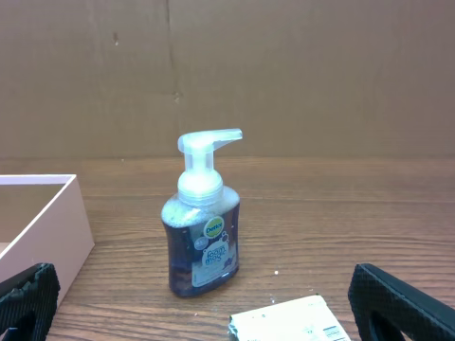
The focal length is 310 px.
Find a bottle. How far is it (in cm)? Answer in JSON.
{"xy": [200, 211], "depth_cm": 27.6}
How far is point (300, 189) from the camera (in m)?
0.506
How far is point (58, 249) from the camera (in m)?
0.316
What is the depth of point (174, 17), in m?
0.529
